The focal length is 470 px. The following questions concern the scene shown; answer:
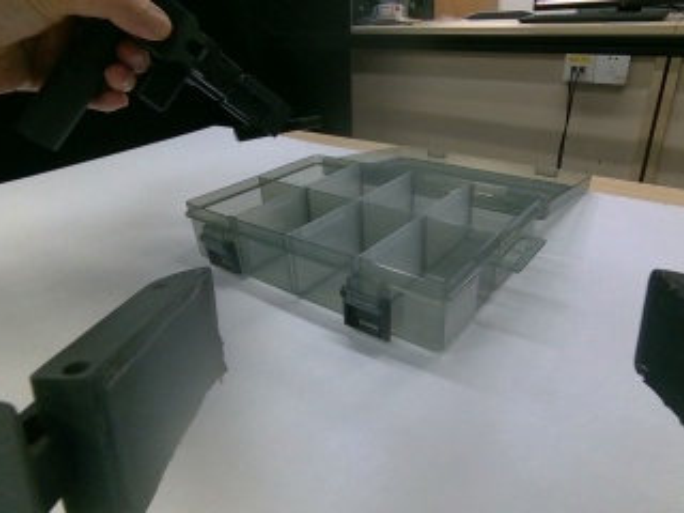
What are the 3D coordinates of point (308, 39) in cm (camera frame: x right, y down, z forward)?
(-9.5, -64.3, 138.6)

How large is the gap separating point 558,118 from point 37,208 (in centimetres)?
136.9

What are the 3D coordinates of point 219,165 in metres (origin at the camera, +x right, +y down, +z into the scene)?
(-0.135, -0.101, 0.530)

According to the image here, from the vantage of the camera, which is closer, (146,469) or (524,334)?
(146,469)

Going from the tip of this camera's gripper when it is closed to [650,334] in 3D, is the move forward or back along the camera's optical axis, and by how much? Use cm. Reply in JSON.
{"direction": "back", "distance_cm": 2.6}

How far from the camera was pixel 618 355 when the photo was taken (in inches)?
8.31

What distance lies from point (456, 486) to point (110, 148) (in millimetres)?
1058

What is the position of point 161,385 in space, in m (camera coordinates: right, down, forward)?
(-0.028, 0.020, 0.074)

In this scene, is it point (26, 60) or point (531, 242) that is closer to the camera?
point (531, 242)

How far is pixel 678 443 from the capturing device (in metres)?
0.166

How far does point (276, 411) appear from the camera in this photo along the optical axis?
20.4 cm

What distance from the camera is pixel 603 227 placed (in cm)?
32.6

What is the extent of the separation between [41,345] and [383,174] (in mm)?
241

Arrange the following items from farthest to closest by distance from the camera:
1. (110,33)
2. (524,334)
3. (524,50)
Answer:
1. (524,50)
2. (110,33)
3. (524,334)

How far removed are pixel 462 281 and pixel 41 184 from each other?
48.5 centimetres

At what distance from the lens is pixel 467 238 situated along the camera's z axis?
0.849 ft

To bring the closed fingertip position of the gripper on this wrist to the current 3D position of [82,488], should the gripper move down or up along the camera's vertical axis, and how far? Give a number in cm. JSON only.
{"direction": "down", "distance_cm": 2.4}

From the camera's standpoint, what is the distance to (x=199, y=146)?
61.0cm

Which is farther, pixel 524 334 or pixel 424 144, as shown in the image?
pixel 424 144

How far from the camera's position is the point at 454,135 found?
62.43 inches

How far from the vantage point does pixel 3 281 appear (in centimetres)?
33.0

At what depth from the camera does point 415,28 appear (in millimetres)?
1480

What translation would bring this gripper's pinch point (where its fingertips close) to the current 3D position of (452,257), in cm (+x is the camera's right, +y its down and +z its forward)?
(4.7, -0.6, 16.2)

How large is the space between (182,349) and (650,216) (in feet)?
1.204

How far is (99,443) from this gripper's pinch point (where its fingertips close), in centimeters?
7.2

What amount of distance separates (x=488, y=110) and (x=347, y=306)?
1.426 m

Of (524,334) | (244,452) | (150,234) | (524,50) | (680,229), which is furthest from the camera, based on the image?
(524,50)
